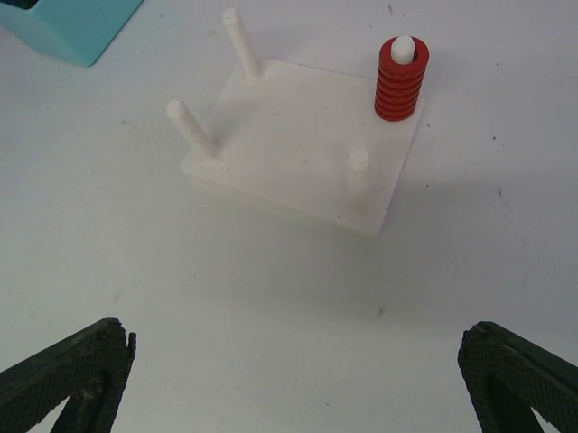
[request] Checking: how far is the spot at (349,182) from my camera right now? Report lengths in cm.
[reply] 22.4cm.
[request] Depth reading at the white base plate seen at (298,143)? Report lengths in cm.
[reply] 27.7cm.
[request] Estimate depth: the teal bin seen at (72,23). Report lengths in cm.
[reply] 32.7cm.
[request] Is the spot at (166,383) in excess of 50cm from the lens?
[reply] No.
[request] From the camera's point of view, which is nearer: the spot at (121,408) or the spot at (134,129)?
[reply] The spot at (121,408).
